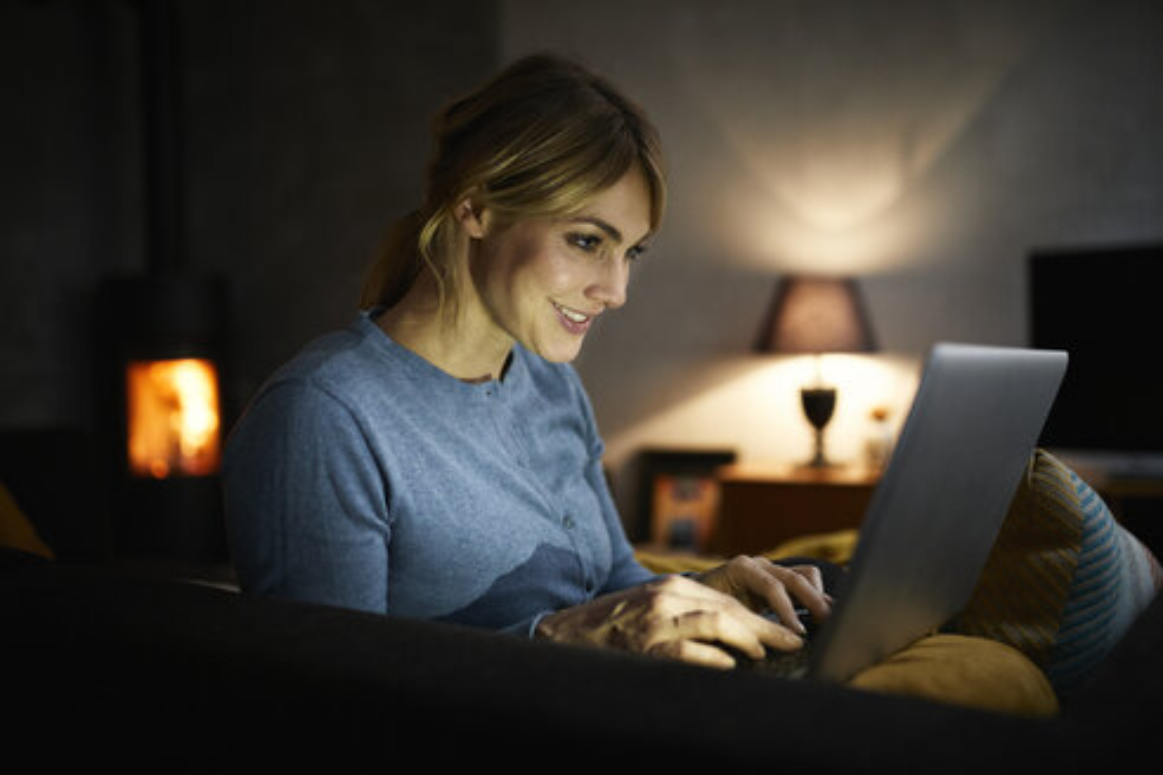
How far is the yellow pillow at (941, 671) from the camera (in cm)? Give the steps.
Endpoints: (853, 679), (1057, 712)
True size ≈ 15.4 cm
Size in the image = √((1057 − 853)² + (712 − 679)²) = 207 px
Focal length ≈ 990 px
Distance = focal length × true size ÷ size in the image = 990 × 15.4 ÷ 207 = 73.7 cm
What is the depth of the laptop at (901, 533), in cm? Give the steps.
Endpoints: (1015, 348), (841, 682)
True size ≈ 27.4 cm
Size in the image = √((1015 − 841)² + (682 − 348)²) = 377 px
Distance = focal length × true size ÷ size in the image = 990 × 27.4 ÷ 377 = 72.0 cm
